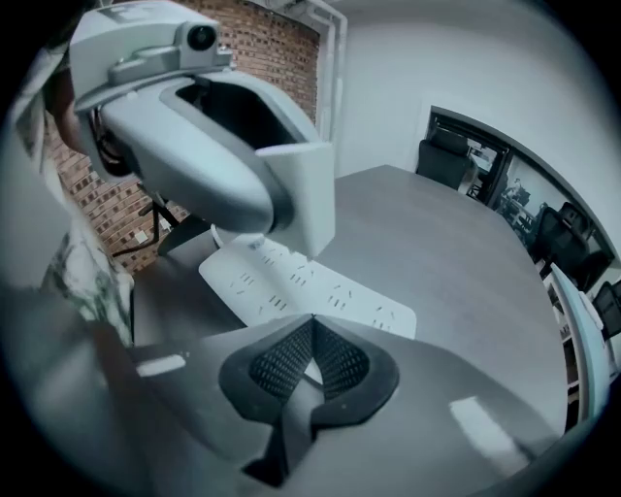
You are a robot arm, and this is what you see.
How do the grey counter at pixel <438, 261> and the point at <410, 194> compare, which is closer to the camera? I'd say the grey counter at pixel <438, 261>.
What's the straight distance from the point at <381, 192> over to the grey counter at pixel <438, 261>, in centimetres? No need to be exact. Looks like 26 centimetres.
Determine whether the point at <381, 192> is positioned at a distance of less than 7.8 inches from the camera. Nope.
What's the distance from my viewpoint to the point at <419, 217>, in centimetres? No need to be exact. Somewhere near 29 centimetres.
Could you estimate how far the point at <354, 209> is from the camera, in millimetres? The depth is 293 millimetres.
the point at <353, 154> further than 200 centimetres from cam Nope.
